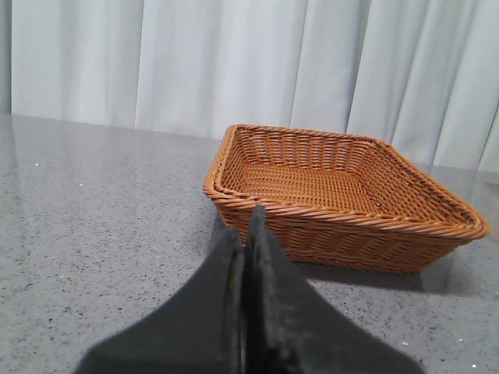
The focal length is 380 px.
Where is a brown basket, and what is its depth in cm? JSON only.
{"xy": [347, 202], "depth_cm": 47.8}
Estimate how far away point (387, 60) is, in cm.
73.5
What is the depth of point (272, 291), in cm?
8.0
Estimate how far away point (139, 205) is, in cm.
43.4
